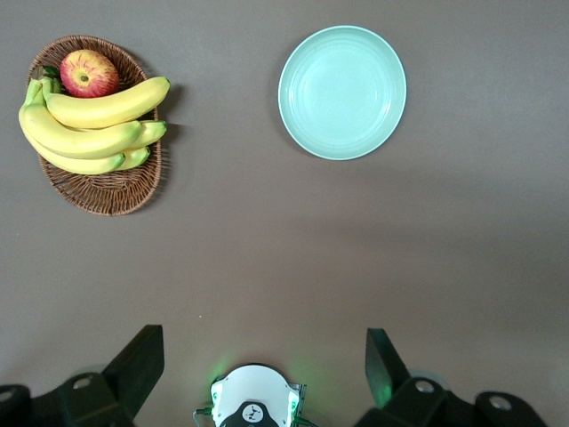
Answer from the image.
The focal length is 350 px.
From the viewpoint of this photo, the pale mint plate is 55.0 cm away.
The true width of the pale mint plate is 20.0 cm.
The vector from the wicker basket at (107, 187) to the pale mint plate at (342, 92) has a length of 43.2 cm.
